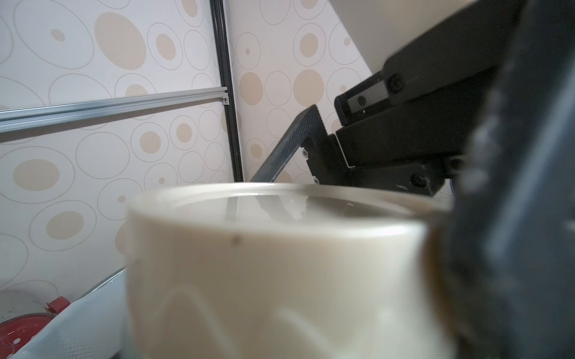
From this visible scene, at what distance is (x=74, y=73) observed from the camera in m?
0.408

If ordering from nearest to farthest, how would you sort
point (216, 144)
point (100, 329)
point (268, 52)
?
point (100, 329), point (268, 52), point (216, 144)

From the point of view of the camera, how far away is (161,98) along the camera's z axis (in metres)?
0.548

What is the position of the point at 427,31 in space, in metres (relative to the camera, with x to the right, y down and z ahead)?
(0.054, -0.052, 0.076)

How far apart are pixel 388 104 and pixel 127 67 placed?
2.040 feet

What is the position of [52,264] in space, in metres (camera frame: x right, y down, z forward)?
(-0.493, 0.168, 0.424)

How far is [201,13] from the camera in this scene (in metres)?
0.646

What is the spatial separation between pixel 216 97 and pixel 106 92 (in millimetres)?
343

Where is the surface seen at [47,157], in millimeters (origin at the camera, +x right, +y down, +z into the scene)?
(-469, -42, 394)

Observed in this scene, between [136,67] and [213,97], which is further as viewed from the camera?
[213,97]

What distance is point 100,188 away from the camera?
1.575ft

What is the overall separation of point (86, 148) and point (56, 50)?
17.8 centimetres

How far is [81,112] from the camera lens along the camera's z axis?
40.7 centimetres

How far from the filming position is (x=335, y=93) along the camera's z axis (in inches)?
24.61

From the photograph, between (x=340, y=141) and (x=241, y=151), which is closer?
(x=340, y=141)

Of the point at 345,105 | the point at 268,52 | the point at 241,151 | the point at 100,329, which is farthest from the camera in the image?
the point at 241,151

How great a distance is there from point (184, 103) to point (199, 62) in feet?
0.470

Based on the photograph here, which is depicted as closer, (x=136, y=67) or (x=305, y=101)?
(x=136, y=67)

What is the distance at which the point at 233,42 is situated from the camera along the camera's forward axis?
0.713m

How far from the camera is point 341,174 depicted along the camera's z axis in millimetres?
136

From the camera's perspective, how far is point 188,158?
26.93 inches

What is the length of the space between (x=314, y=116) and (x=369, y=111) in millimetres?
33

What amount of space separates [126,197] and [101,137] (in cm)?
15.3
